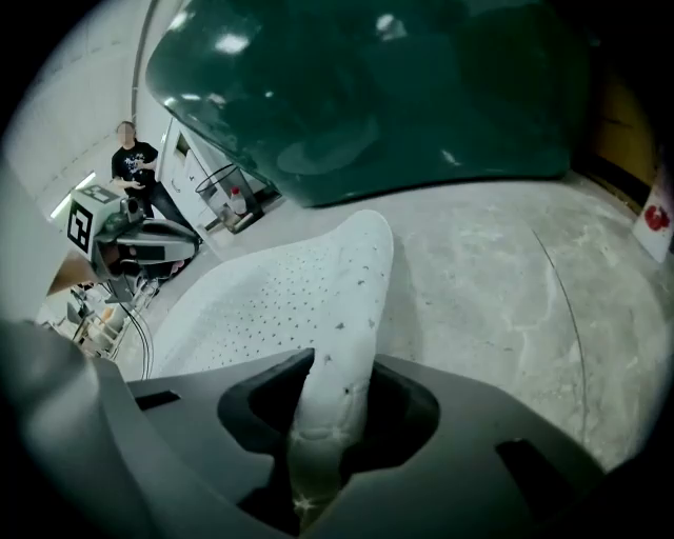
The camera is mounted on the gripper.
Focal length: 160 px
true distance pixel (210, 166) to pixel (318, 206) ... 626 mm
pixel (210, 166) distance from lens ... 541 mm
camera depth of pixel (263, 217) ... 622 mm
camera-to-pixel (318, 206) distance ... 412 mm
